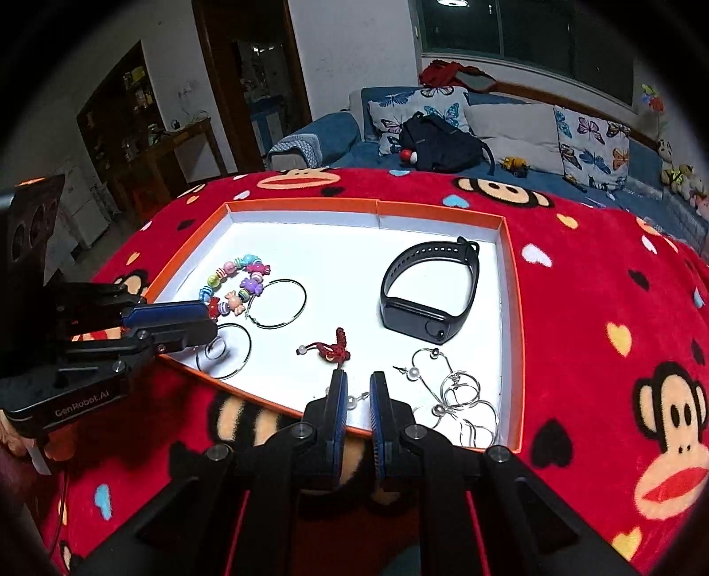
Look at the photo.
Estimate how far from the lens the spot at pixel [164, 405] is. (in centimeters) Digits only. 15.8
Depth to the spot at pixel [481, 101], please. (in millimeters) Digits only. 1096
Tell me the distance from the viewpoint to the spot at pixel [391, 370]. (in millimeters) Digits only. 161
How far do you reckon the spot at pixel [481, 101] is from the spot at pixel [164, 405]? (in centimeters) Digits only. 176.8
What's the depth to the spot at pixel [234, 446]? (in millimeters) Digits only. 139
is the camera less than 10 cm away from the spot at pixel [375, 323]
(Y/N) N
